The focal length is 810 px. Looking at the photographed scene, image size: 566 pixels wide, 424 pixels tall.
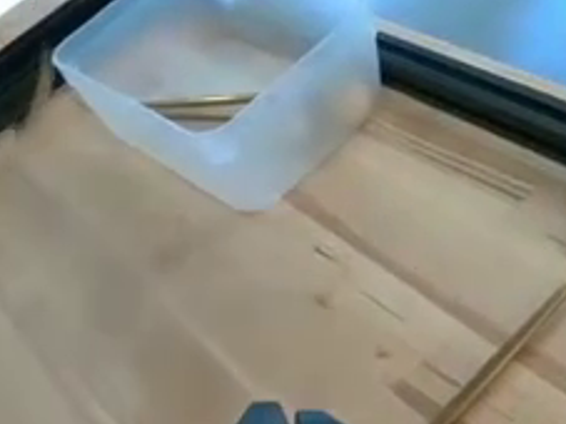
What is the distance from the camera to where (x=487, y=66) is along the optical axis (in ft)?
1.463

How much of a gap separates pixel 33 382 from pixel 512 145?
0.275 m

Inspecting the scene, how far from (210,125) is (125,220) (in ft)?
0.273

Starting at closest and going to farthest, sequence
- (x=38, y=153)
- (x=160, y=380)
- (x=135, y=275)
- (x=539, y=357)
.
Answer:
(x=539, y=357) → (x=160, y=380) → (x=135, y=275) → (x=38, y=153)

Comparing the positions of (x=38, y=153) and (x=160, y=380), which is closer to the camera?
(x=160, y=380)

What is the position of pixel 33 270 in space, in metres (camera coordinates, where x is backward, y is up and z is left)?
(-0.484, -0.036, 0.152)

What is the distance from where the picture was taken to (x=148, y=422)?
373mm

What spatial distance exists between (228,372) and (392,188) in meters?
0.130

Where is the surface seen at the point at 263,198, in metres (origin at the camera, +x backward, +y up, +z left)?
(-0.446, 0.007, 0.012)

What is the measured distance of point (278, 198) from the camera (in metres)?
0.452

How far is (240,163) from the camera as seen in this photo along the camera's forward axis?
42.0 cm

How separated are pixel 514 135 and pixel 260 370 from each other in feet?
0.575

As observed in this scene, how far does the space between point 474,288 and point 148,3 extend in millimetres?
313

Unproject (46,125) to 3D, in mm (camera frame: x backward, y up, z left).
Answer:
(-598, 63, 175)

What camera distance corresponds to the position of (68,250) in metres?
0.486

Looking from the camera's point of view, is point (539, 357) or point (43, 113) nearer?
point (539, 357)

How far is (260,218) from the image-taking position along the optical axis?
1.465ft

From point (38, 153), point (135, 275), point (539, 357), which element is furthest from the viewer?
point (38, 153)

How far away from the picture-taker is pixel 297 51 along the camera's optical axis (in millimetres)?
527

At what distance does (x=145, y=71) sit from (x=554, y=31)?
1.493 m

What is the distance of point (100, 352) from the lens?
41.6 cm

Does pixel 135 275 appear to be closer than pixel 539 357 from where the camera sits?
No

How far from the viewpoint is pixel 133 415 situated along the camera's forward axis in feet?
1.243
